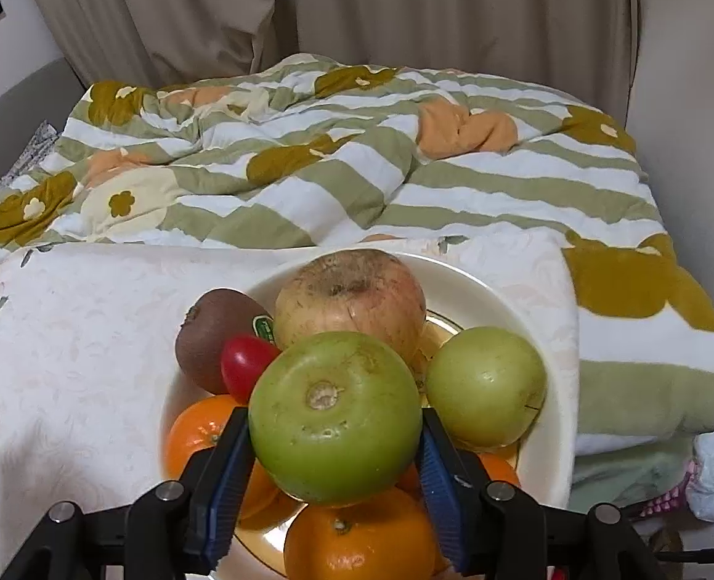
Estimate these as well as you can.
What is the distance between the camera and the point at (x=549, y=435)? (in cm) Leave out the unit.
14.5
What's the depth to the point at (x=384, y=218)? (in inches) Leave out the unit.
22.9
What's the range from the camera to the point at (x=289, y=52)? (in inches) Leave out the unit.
45.0
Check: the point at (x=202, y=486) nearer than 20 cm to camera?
Yep.
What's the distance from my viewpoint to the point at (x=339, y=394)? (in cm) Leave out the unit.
9.6
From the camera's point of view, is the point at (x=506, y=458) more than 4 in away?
Yep.
